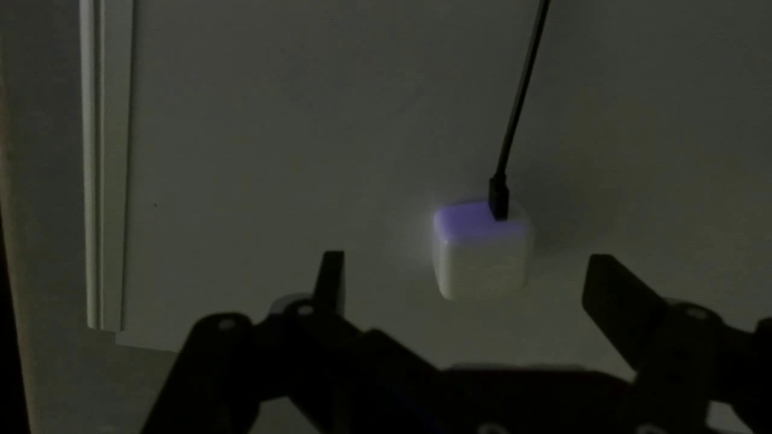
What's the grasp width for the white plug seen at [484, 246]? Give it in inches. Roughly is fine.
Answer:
~2 in
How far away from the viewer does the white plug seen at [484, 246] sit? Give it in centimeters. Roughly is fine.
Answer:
~21 cm
